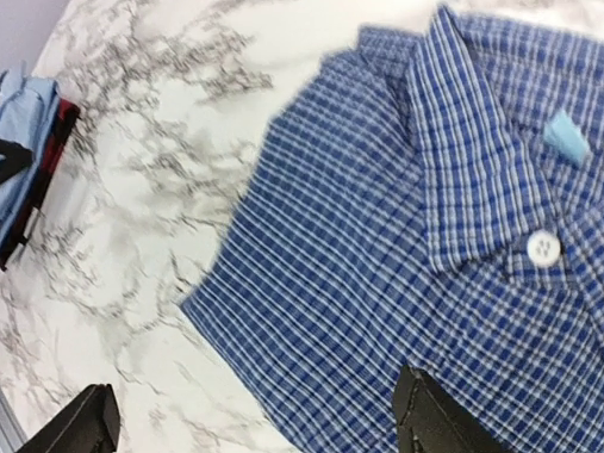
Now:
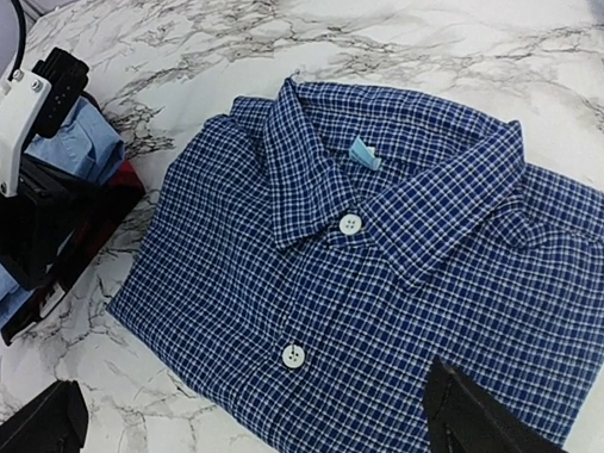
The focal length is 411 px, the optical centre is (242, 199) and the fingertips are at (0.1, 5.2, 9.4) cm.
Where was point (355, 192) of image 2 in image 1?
[553, 197]
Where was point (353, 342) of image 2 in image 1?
[522, 430]
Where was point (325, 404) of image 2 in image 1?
out of view
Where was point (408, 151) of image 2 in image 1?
out of view
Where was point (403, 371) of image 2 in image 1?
out of view
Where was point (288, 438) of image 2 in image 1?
out of view
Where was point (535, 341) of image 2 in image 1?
out of view
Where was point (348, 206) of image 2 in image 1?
[544, 220]
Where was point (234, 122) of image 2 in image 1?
[363, 60]
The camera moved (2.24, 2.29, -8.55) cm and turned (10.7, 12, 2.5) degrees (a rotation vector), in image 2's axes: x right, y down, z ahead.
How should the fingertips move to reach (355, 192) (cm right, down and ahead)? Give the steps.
In image 1: (553, 197)
Lens distortion: too large to triangulate
Estimated depth: about 22.3 cm
Right of the camera: about 6.3 cm
Down from the camera: about -0.4 cm
From the fingertips = (right, down, depth) - fingertips = (6.3, -0.4, 22.3) - (0.1, 5.2, 9.4) = (6.2, -5.6, 12.9) cm
Between the fingers? no
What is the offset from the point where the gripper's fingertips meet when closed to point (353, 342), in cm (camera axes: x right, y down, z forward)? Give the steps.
In image 1: (522, 430)
Lens distortion: too large to triangulate
Estimated depth: about 18.8 cm
Right of the camera: about 5.4 cm
Down from the camera: about 7.0 cm
From the fingertips = (right, down, depth) - fingertips = (5.4, 7.0, 18.8) - (0.1, 5.2, 9.4) = (5.3, 1.8, 9.4) cm
Between the fingers? no
